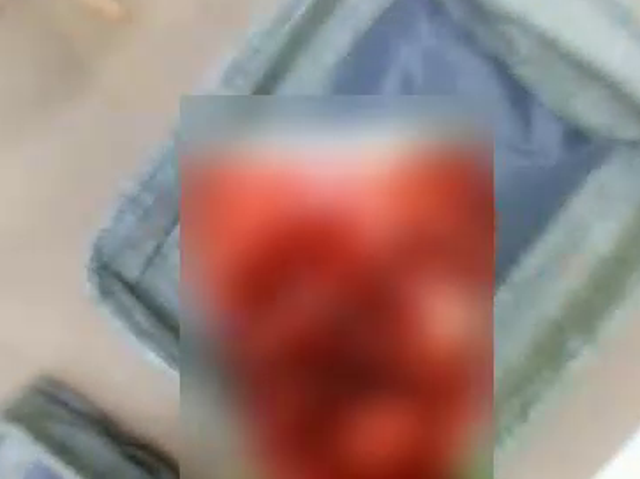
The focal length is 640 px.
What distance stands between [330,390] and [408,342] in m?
0.014

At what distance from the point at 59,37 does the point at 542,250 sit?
322mm

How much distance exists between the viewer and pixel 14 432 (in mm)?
295

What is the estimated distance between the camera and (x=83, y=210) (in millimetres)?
369

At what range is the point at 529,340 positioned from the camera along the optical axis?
1.149ft

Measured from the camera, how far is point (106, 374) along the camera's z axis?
0.372 meters

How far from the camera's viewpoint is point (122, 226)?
12.10 inches

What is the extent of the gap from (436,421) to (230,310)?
0.040 metres

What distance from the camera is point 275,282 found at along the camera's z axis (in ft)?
0.305

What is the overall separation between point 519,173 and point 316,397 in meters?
0.295

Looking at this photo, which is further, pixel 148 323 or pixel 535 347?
pixel 535 347

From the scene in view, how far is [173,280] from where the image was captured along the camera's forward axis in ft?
1.171

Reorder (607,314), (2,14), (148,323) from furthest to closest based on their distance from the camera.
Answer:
(2,14) → (148,323) → (607,314)

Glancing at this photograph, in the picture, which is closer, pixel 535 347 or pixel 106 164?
pixel 535 347

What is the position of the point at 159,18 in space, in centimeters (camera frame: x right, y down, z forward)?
(-9.7, -13.5, 36.6)

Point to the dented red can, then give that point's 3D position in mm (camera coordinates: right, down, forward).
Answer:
(334, 368), at (2, 20, 97)

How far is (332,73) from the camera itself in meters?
0.358

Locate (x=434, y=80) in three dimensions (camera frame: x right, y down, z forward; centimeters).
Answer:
(6.6, -9.3, 35.9)
